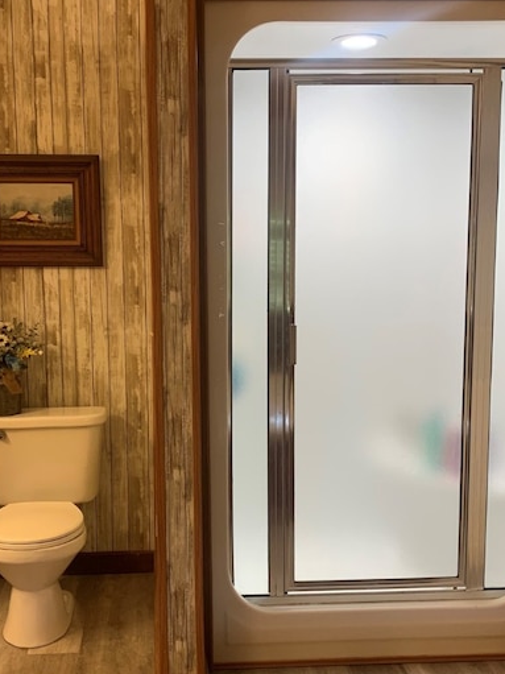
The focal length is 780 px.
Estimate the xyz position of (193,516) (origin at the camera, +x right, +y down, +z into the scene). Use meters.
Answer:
(-0.18, 0.56, 2.39)

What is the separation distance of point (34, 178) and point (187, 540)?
1.69 metres

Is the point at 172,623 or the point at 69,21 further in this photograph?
the point at 69,21

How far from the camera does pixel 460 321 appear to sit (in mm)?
2951

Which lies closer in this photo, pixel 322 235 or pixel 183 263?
pixel 183 263

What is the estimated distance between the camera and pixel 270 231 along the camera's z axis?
9.29 ft

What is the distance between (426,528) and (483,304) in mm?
880

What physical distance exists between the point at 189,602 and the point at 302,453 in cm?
77

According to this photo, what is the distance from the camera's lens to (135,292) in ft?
11.0

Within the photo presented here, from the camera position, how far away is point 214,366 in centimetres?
252

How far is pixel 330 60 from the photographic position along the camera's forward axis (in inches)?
110

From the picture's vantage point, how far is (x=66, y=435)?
312 centimetres

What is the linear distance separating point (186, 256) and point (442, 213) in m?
1.08

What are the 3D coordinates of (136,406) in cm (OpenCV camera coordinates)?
(-51, 31, 341)

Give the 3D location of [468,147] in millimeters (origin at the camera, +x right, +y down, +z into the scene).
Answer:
(775, -682, 2903)

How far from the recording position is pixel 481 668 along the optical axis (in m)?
2.74

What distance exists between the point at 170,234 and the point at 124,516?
5.37 ft

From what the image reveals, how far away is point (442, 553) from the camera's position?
3036mm

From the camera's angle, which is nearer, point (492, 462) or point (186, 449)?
point (186, 449)

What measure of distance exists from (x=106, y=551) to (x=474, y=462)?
1647 millimetres

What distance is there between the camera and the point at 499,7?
253 centimetres
